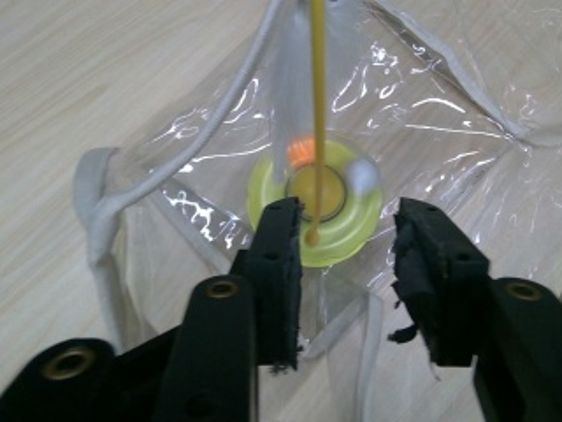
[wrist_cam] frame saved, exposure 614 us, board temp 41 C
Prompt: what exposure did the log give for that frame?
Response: 614 us

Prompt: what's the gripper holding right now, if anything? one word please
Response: nothing

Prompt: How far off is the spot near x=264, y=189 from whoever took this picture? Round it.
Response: Looks like 24 cm.

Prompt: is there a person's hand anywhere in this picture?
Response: no, there isn't

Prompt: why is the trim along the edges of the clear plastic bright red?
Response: the trim on the clear plastic is actually white or pale grey, not red.

